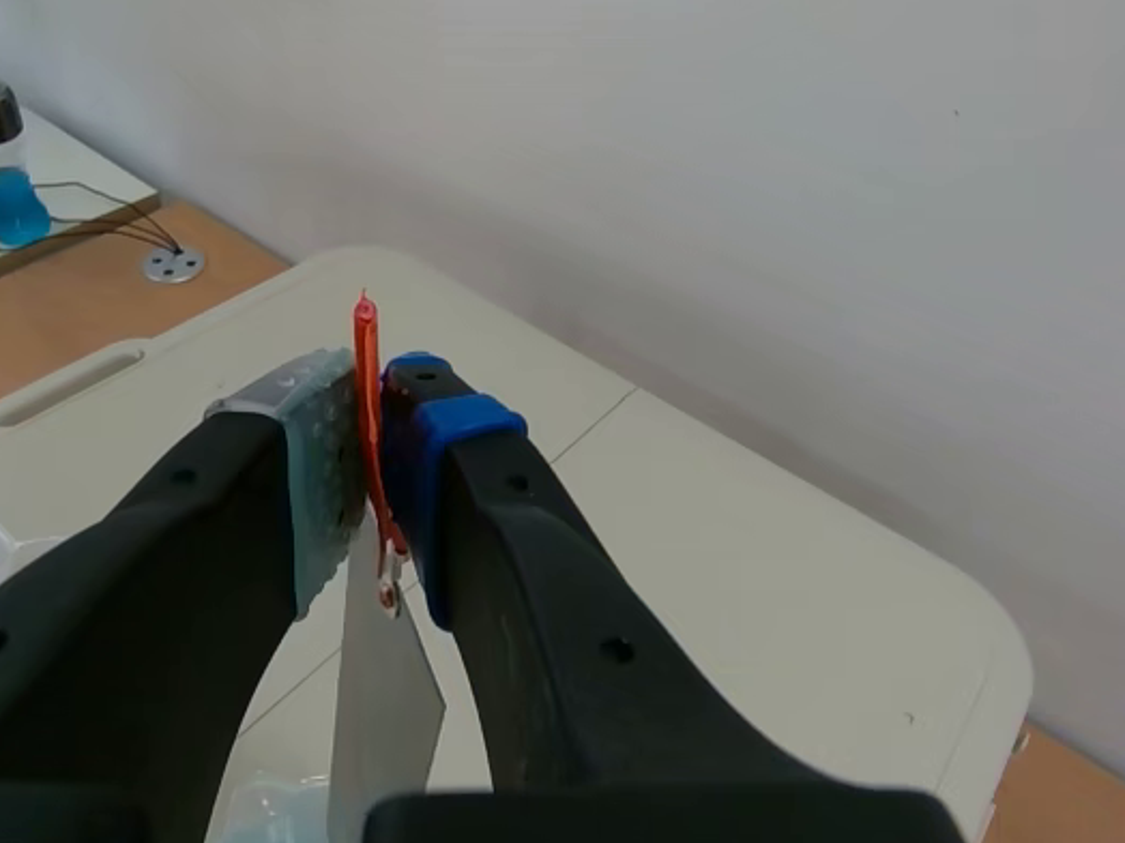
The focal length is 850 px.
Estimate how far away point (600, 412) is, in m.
0.575
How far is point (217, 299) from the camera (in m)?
0.999
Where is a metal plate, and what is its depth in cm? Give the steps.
Pixel: (166, 267)
Opposite edges: (142, 265), (202, 265)
Apparent size = 202 − 142 = 60 px
Real size ≈ 7.3 cm
Depth = focal length × real size ÷ apparent size = 850 × 7.3 ÷ 60 = 103.4 cm
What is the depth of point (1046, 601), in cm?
62.6
